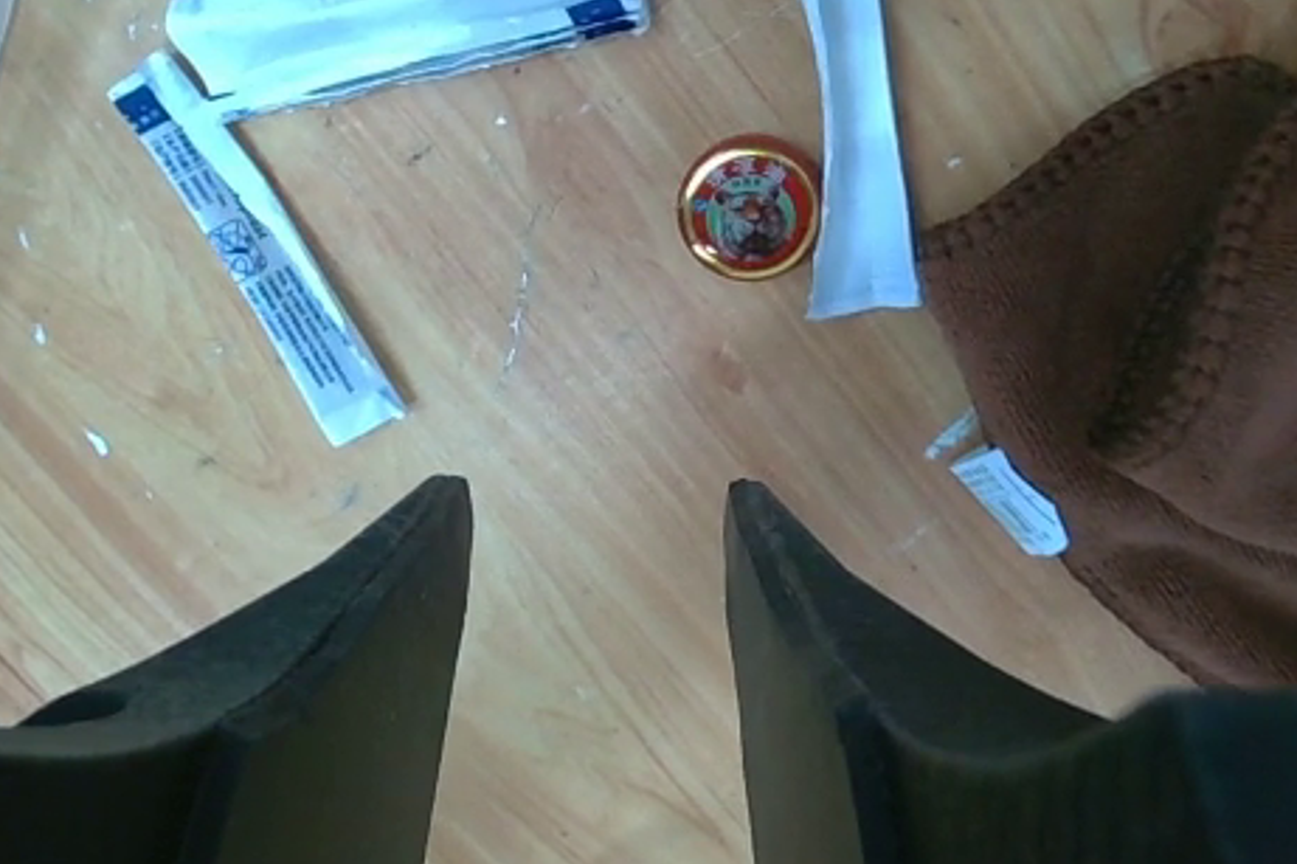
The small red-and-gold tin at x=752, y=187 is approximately 2.5 centimeters in width.
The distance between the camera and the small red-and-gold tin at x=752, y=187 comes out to 19.1 centimeters.
